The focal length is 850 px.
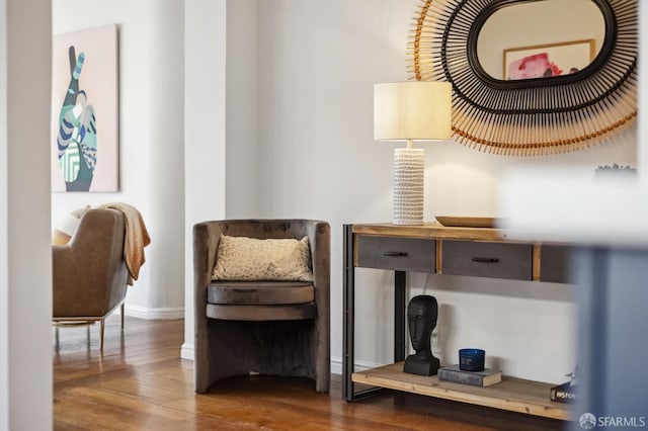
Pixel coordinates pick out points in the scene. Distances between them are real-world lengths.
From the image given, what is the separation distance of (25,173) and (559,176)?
2425mm

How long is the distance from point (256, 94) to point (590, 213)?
414cm

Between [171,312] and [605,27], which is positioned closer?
[605,27]

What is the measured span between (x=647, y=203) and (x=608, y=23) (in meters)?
2.92

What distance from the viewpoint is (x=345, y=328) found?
368 centimetres

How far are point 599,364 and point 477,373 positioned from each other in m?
2.80

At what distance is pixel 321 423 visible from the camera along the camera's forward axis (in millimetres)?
3348

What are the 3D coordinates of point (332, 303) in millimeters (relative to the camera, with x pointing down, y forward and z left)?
(448, 4363, -44)

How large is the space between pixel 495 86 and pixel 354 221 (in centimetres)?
100

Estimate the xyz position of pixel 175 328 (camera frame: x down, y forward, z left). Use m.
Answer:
(0.78, 5.86, 1.02)

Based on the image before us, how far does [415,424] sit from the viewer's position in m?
3.35

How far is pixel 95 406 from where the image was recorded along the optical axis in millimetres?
3627

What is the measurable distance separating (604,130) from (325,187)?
1.50 metres

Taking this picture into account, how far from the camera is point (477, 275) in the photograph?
320 centimetres

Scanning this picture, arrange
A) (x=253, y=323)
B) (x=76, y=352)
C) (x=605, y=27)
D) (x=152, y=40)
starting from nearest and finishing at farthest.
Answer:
1. (x=605, y=27)
2. (x=253, y=323)
3. (x=76, y=352)
4. (x=152, y=40)

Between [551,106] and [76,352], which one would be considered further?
[76,352]

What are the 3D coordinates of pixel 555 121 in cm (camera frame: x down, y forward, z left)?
(-38, 346, -94)

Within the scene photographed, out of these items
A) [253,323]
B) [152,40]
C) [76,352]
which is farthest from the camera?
[152,40]

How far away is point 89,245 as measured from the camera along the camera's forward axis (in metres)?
4.86

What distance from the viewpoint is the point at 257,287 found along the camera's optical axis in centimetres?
371

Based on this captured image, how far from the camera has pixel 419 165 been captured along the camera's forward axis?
3.56 metres

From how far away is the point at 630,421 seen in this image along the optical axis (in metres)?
0.67
